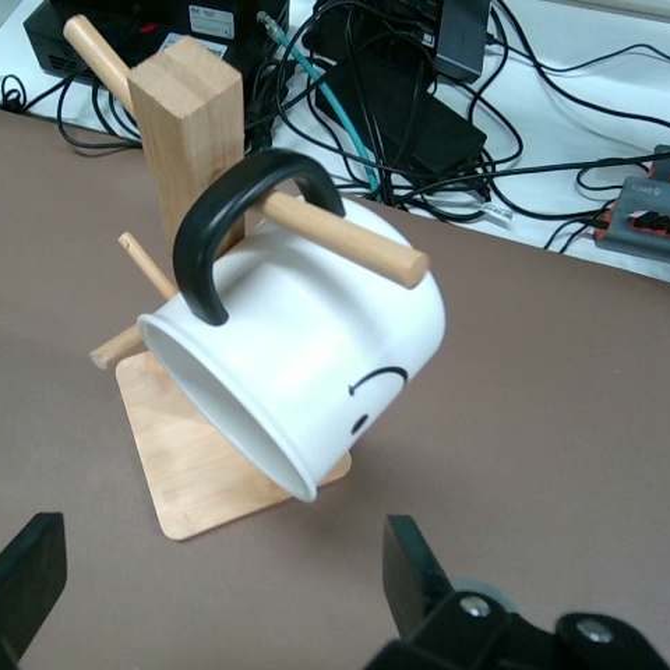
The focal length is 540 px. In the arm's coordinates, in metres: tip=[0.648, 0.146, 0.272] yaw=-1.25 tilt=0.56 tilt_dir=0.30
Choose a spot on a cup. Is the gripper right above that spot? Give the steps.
Cup: pixel (284, 338)
Going straight down, the gripper lands at: (244, 586)
Gap right in the image ≈ 0.019 m
Gap up in the image ≈ 0.061 m
Image right, in the arm's axes = (cos(yaw), sin(yaw)) = (cos(-1.25), sin(-1.25)) = (0.315, -0.949)
Image up, in the arm's axes = (-sin(yaw), cos(yaw)) = (0.949, 0.315)
Move = gap right × image right + gap up × image up = 0.019 × (0.315, -0.949) + 0.061 × (0.949, 0.315) = (0.064, 0.001) m
New position = tip + move = (0.648, 0.146) + (0.064, 0.001) = (0.712, 0.147) m
Length of the move = √(0.064² + 0.001²) = 0.064 m
Lined up (within 0.02 m)? 0.064 ≥ 0.02, so no
